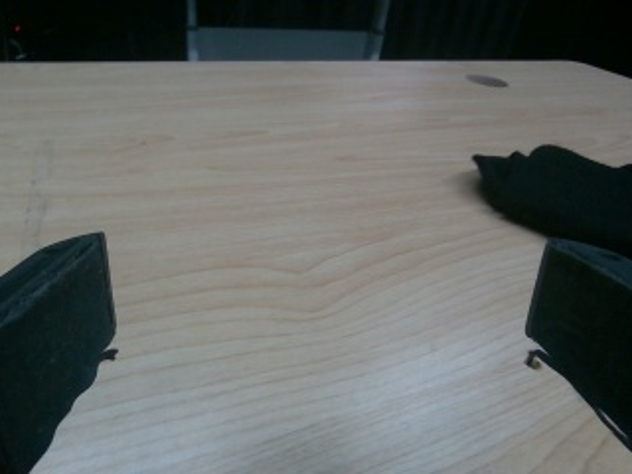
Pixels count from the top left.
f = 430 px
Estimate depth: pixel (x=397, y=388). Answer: About 161 mm.
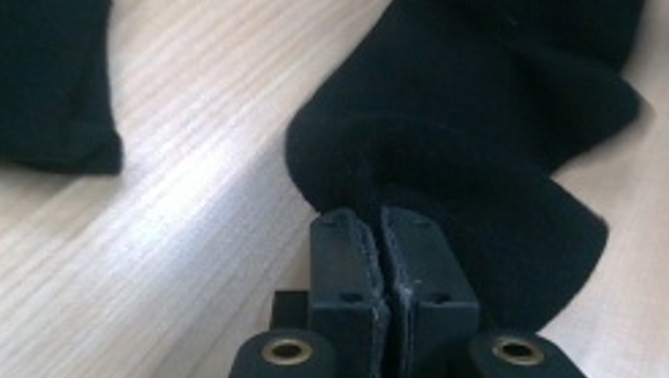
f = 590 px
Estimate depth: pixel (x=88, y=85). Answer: About 185 mm.
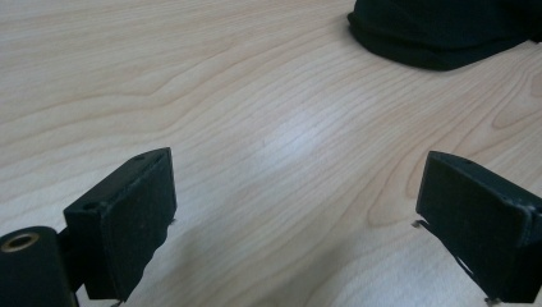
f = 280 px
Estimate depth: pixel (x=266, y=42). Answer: About 185 mm.
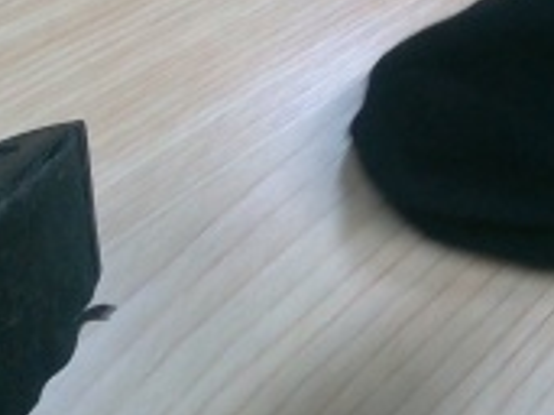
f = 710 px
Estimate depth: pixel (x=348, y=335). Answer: About 154 mm.
